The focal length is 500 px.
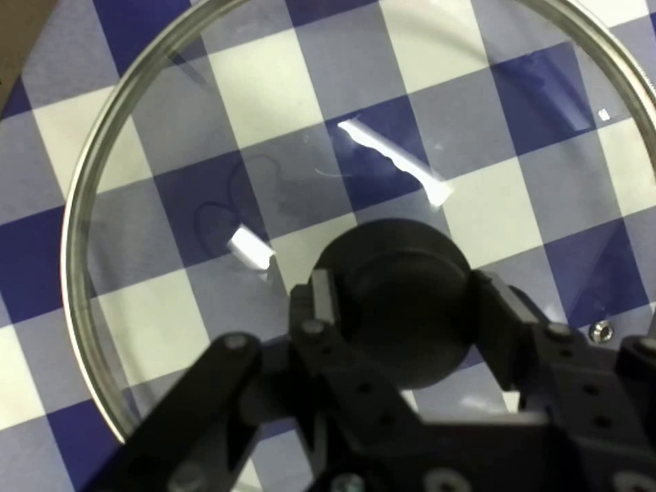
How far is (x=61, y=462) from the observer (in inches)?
8.92

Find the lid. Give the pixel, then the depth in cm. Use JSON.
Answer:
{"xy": [294, 164], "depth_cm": 22.8}

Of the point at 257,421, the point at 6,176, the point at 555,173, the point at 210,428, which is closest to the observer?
the point at 210,428

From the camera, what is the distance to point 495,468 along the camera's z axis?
8.6cm

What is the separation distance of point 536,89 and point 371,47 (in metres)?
0.079

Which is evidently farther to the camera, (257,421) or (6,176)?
(6,176)

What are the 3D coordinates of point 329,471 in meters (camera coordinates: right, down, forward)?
(0.000, 0.039, 0.086)

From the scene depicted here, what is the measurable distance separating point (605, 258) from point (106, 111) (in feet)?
0.757

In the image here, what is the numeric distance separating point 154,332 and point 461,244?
0.148 m

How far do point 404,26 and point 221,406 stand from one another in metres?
0.195

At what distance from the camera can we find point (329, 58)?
227 mm

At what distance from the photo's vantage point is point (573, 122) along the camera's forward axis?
9.42 inches

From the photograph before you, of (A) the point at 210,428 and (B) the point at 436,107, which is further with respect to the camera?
(B) the point at 436,107

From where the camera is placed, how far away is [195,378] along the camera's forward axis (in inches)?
4.09

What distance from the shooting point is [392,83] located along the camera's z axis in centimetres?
23.0

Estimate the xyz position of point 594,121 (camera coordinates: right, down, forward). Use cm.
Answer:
(12.4, -5.8, 24.0)

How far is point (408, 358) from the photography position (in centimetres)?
15.9

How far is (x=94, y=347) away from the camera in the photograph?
204 millimetres
